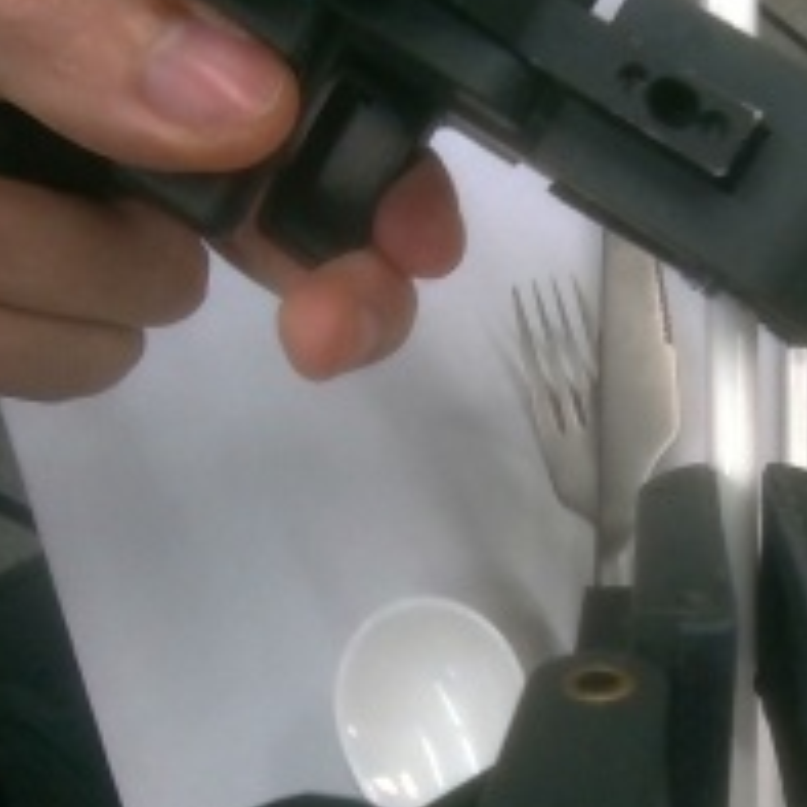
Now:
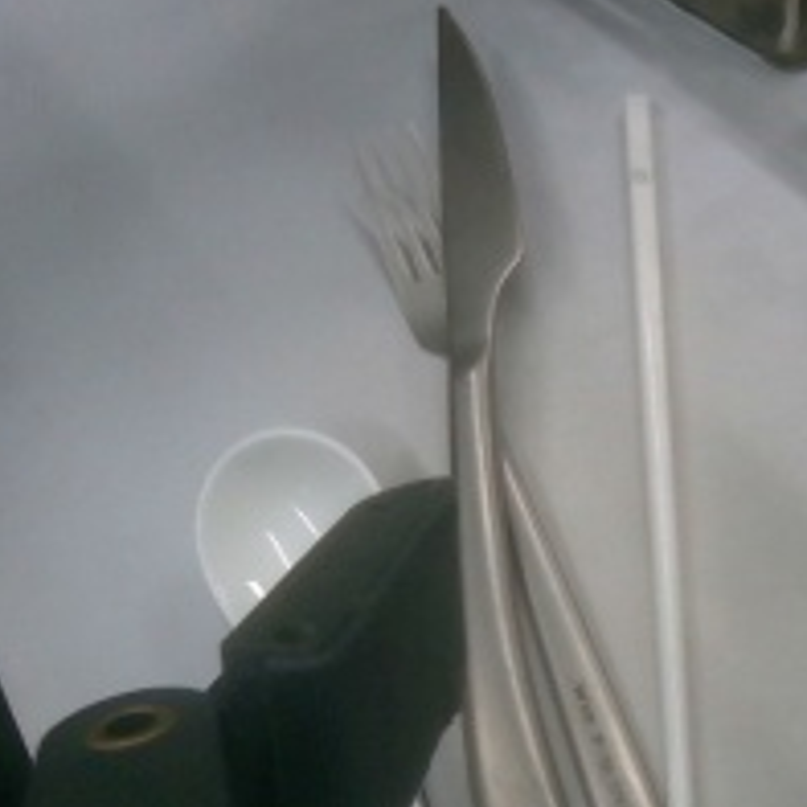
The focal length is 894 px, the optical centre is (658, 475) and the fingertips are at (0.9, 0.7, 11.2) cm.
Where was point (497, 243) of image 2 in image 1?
[655, 422]
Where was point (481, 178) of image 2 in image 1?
[643, 348]
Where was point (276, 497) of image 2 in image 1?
[417, 667]
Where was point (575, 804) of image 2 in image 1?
out of view
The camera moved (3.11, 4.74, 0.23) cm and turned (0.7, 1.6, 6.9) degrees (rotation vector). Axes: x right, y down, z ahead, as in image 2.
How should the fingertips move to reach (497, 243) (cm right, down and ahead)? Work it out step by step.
Same point in image 1: (655, 422)
Lens distortion: small
With the camera's turn undone = (655, 422) rotated by (-0.7, -1.6, -6.9) degrees = (624, 435)
Parallax in y = 435 - 243 = 192 px
Pixels from centre = 435 - 475 = -40 px
Depth = (focal length × move down - pixels from centre × move ahead) / parallax = (894 × 4.74 - (-40) × 0.23) / 192 = (4237.56 - (-9.2)) / 192 = 4246.76 / 192 = 22.1 cm
Right of the camera = (x - centre x) × depth / focal length = (497 - 658) × 22.1 / 894 = -4.0 cm
Down from the camera = (y - centre y) × depth / focal length = (243 - 475) × 22.1 / 894 = -5.7 cm
From the fingertips = (right, down, depth) - fingertips = (-4.0, -5.7, 22.1) - (0.9, 0.7, 11.2) = (-4.9, -6.4, 10.9) cm
Would the fingertips close on that exact spot? no
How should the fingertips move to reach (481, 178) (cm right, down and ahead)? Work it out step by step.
Same point in image 1: (643, 348)
Lens distortion: small
With the camera's turn undone = (643, 348) rotated by (-0.7, -1.6, -6.9) degrees = (604, 363)
Parallax in y = 363 - 178 = 185 px
Pixels from centre = 363 - 475 = -112 px
Depth = (focal length × move down - pixels from centre × move ahead) / parallax = (894 × 4.74 - (-112) × 0.23) / 185 = (4237.56 - (-25.76)) / 185 = 4263.32 / 185 = 23.0 cm
Right of the camera = (x - centre x) × depth / focal length = (481 - 658) × 23.0 / 894 = -4.6 cm
Down from the camera = (y - centre y) × depth / focal length = (178 - 475) × 23.0 / 894 = -7.6 cm
From the fingertips = (right, down, depth) - fingertips = (-4.6, -7.6, 23.0) - (0.9, 0.7, 11.2) = (-5.5, -8.3, 11.8) cm
Would the fingertips close on that exact spot? no
